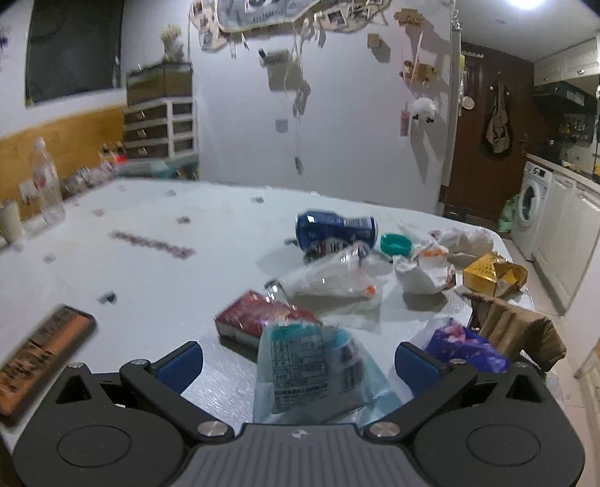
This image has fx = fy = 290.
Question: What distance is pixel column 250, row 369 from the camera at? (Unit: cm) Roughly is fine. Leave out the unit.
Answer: 23

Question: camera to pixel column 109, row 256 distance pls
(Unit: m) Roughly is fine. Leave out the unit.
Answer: 0.41

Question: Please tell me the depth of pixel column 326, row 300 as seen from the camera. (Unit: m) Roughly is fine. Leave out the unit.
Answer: 0.32

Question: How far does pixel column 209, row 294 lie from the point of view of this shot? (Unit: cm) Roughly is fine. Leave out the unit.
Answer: 33

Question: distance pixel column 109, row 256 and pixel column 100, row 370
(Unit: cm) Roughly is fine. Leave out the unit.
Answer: 26

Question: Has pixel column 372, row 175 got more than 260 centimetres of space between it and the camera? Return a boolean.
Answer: False

